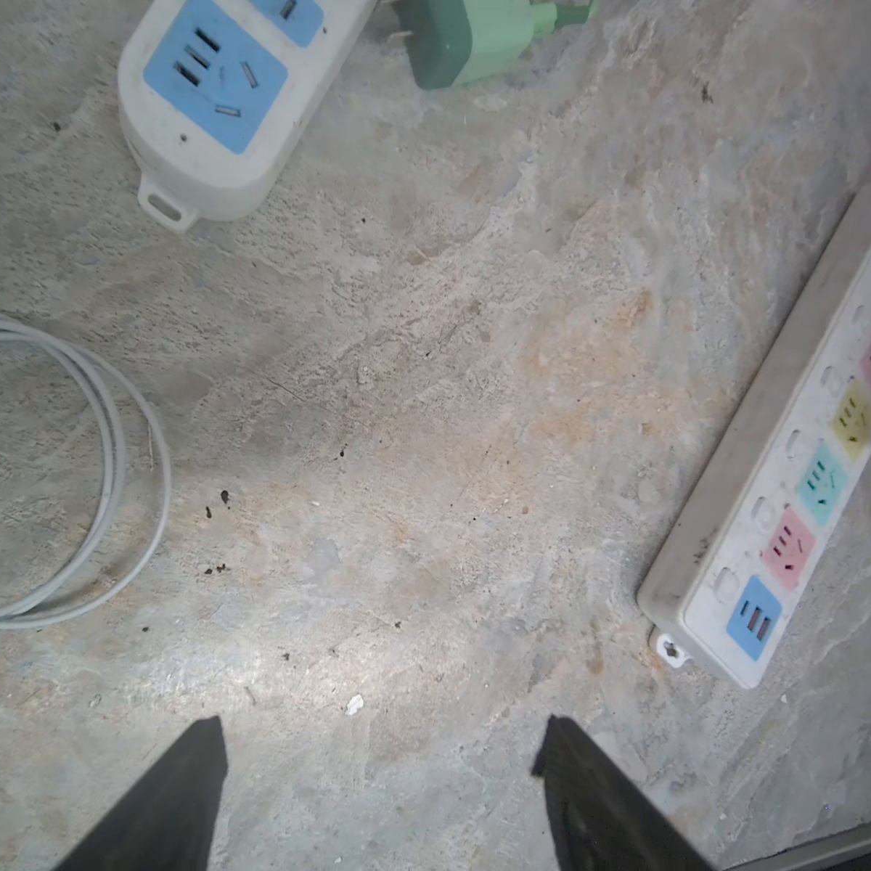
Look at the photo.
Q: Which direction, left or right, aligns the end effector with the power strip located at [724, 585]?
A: Right
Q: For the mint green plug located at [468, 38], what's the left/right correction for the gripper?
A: 31 mm to the right
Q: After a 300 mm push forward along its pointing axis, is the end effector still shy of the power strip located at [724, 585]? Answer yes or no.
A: No
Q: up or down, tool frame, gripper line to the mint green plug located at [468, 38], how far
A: 137 mm up
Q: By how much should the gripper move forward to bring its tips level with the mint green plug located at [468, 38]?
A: 171 mm
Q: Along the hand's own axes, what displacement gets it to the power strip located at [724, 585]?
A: 175 mm to the right, 82 mm down, 135 mm forward
